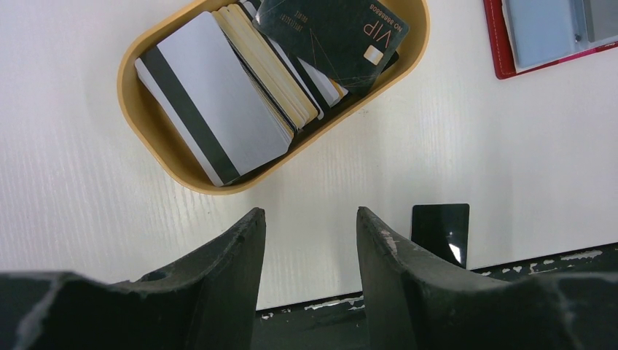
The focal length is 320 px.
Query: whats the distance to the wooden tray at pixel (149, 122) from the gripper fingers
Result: approx. 11.7 cm
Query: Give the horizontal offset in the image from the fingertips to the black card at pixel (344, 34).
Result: right by 2.2 cm
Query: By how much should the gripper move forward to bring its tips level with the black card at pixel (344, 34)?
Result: approx. 11.3 cm
